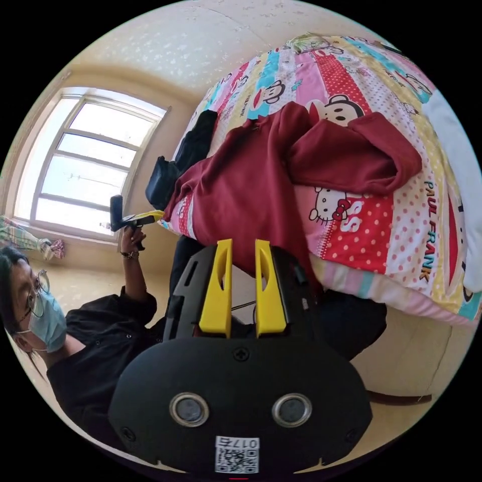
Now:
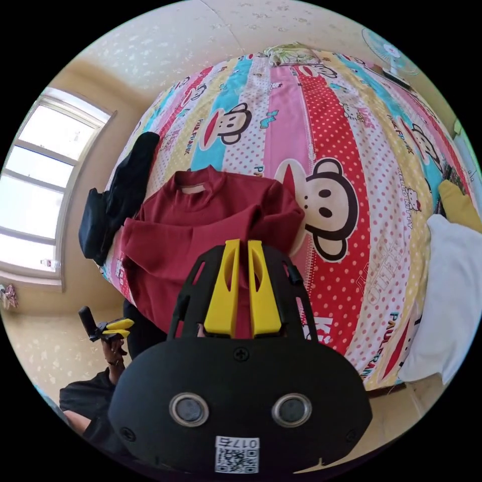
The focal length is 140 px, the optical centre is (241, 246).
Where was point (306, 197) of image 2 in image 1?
[325, 114]
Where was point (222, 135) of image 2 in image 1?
[266, 100]
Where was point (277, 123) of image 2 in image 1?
[302, 86]
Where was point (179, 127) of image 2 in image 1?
[233, 104]
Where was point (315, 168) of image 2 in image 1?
[329, 100]
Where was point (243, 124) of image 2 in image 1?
[280, 91]
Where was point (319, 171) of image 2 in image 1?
[332, 101]
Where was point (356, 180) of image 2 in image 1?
[359, 101]
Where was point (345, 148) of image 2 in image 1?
[349, 88]
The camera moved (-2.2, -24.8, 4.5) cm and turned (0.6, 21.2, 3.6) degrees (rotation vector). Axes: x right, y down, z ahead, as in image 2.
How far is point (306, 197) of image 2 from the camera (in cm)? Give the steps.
In image 1: (325, 114)
Lens distortion: too large to triangulate
Depth by eye ~ 23.5 cm
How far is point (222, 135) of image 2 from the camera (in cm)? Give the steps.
In image 1: (266, 100)
Lens distortion: too large to triangulate
Depth by eye ~ 33.0 cm
